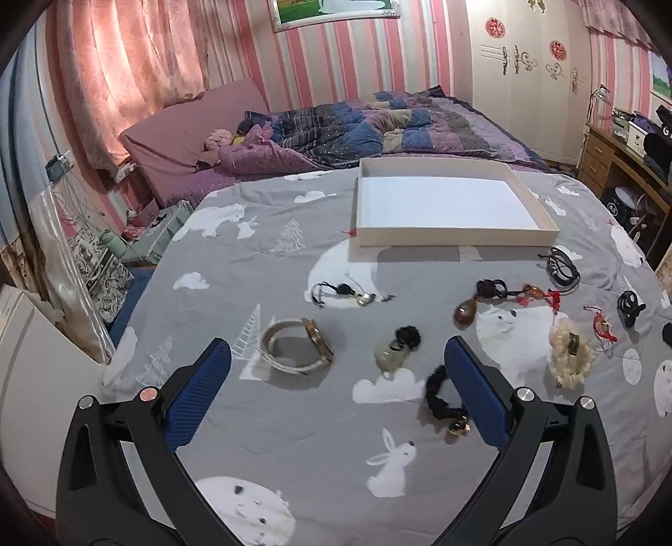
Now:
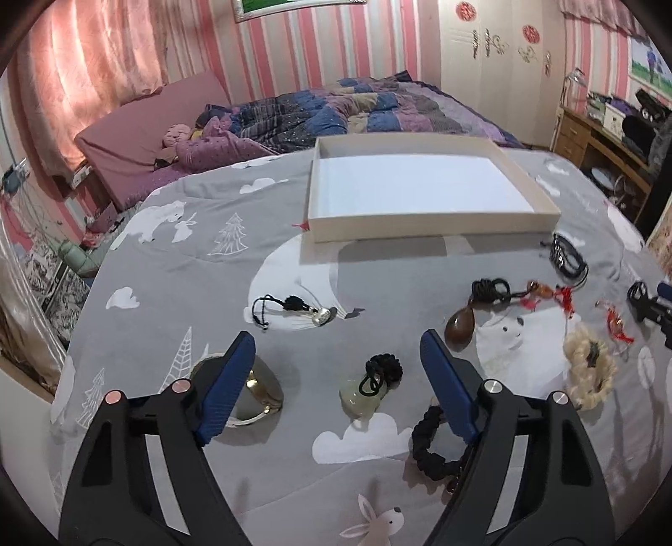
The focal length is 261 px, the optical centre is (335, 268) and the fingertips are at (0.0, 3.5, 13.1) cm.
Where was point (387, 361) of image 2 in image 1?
[410, 330]
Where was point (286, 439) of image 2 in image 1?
[334, 384]
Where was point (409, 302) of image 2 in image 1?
[428, 293]
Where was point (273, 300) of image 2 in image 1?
[328, 286]
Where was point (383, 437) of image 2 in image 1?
[404, 385]
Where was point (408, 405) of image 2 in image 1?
[423, 363]
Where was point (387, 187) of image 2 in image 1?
[418, 205]
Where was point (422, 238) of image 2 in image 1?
[442, 247]
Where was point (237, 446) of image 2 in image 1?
[295, 389]
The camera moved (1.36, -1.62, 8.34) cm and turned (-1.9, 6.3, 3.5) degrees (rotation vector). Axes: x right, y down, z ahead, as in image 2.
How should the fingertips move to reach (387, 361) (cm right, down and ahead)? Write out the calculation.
Same point in image 1: (410, 330)
Lens distortion: small
With the camera's turn undone = (410, 330) rotated by (1.9, -6.3, -3.5) degrees = (383, 316)
Shift in y = 316 - 361 = -45 px
Pixels from centre = 316 - 268 = 48 px
Depth = (focal length * move down - pixels from centre * move ahead) / shift = (261 * (-1.62) - 48 * 8.34) / (-45) = (-422.82 - 400.32) / (-45) = -823.14 / (-45) = 18.3 cm
Right of the camera: about 3.9 cm
Down from the camera: about 6.9 cm
Offset = (right, down, depth) - fingertips = (3.9, 6.9, 18.3) - (0.0, 3.5, 13.1) = (3.9, 3.4, 5.2) cm
Between the fingers? no
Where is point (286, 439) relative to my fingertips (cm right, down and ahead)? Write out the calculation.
Same point in image 1: (334, 384)
Lens distortion: too large to triangulate
Estimated depth: about 15.4 cm
Right of the camera: about -3.5 cm
Down from the camera: about 12.3 cm
Offset = (right, down, depth) - fingertips = (-3.5, 12.3, 15.4) - (0.0, 3.5, 13.1) = (-3.5, 8.8, 2.3) cm
Between the fingers? no
